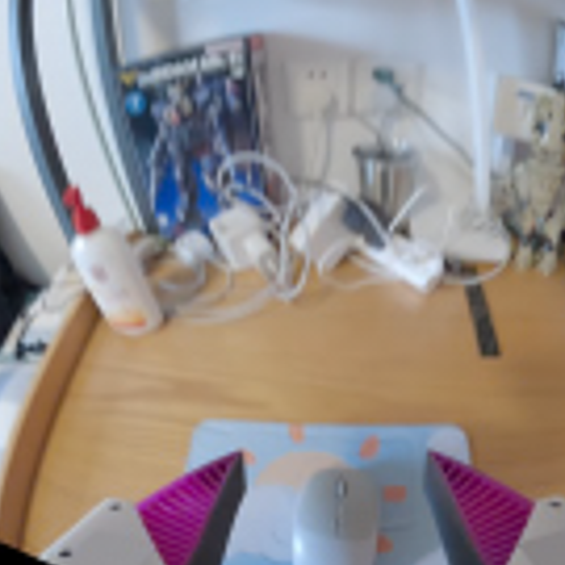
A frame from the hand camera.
| the spot at pixel (56, 315) camera distance | 55 cm |
| the spot at pixel (541, 156) camera distance | 36 cm |
| the spot at pixel (261, 458) camera distance | 30 cm |
| the spot at pixel (186, 274) camera distance | 52 cm |
| the spot at pixel (286, 43) camera distance | 42 cm |
| the spot at pixel (408, 395) camera distance | 33 cm |
| the spot at pixel (282, 23) z-depth | 40 cm |
| Euclidean the spot at pixel (261, 458)–the spot at pixel (286, 43) | 50 cm |
